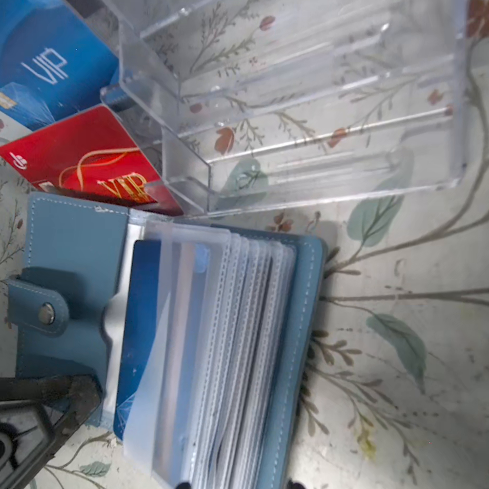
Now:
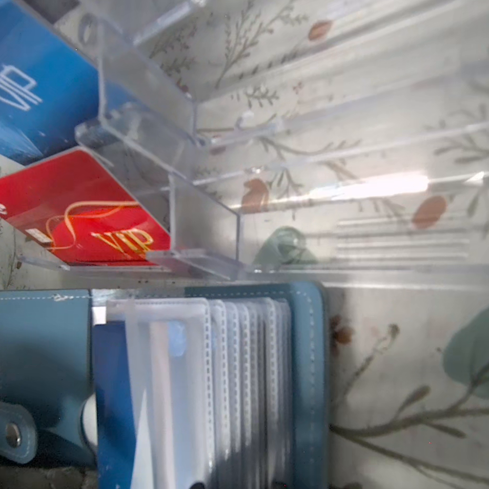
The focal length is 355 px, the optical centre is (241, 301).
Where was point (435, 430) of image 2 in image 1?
[343, 274]
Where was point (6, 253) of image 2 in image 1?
[6, 217]
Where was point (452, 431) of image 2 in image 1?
[353, 272]
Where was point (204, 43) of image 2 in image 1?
[185, 33]
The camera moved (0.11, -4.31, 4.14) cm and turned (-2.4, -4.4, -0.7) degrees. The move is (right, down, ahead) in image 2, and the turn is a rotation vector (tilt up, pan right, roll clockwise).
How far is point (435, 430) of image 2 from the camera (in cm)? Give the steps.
Same point in image 1: (343, 274)
Lens distortion: small, but non-square pixels can throw off triangulation
Estimated depth ~ 8.5 cm
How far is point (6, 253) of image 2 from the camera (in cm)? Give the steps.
Same point in image 1: (6, 217)
Lens distortion: small, but non-square pixels can throw off triangulation
Estimated depth ~ 23.5 cm
